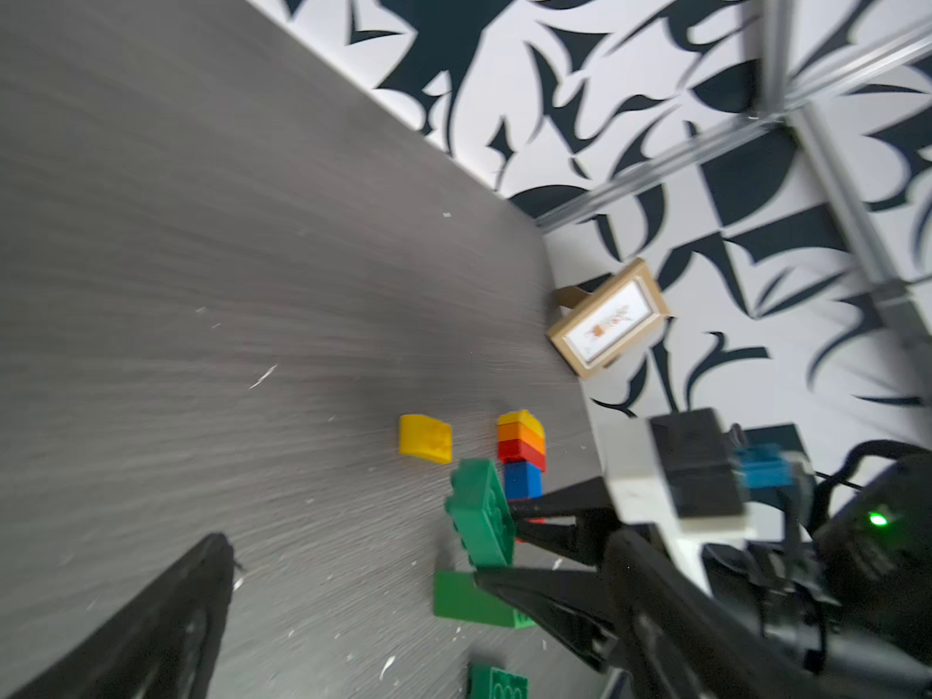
> What's the approach-axis offset to the green lego brick @ (477,508) from the fingertips? Use a full sentence.
The approach-axis offset between the TCP and the green lego brick @ (477,508) is 0.083 m.
> How far are the pincers' tips from the paler green block @ (489,678)? Use a full sentence.
The paler green block @ (489,678) is located 0.321 m from the end effector's fingertips.
> how much to nudge the hand left or right for the green lego brick @ (477,508)
Use a full sentence.
The left/right gap between the gripper fingers and the green lego brick @ (477,508) measures 0.034 m right.
